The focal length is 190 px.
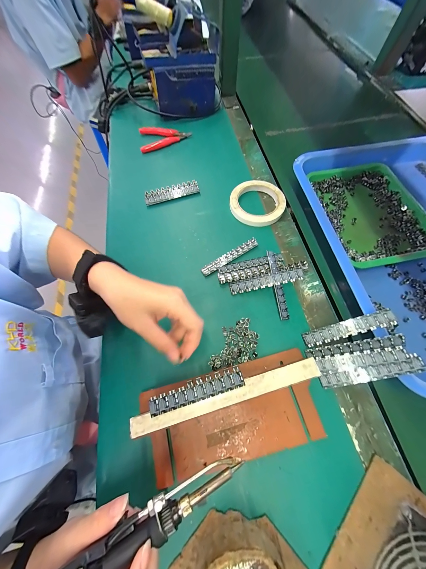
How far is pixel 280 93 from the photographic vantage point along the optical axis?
77.7 centimetres

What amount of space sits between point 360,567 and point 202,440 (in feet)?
0.605

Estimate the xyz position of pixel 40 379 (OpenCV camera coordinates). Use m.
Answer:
(-0.190, 0.104, 0.213)

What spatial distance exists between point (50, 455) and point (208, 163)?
2.141 ft

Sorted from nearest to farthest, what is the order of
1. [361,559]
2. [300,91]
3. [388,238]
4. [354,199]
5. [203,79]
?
[361,559], [388,238], [354,199], [203,79], [300,91]

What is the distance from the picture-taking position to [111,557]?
0.151 meters

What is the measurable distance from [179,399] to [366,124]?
733 mm

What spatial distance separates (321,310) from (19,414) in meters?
0.380

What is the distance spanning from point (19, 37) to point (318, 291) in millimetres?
1328

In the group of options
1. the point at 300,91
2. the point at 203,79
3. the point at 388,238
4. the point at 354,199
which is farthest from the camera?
the point at 300,91

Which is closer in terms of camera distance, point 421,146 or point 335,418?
point 335,418

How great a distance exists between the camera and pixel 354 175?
15.50 inches

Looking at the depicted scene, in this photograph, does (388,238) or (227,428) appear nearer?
(227,428)

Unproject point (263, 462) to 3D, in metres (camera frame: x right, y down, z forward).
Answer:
(0.059, 0.209, 0.228)

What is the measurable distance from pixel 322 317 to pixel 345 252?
0.363 ft

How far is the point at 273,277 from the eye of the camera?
11.62 inches

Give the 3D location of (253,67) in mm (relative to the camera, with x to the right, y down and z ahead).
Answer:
(137, -746, 666)

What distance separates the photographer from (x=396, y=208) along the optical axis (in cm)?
35.5

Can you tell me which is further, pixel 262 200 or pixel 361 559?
pixel 262 200

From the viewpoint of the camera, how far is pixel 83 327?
230mm

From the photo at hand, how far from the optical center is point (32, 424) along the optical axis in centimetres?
19.6

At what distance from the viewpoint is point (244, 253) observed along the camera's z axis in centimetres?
33.3

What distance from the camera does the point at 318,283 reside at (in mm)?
312
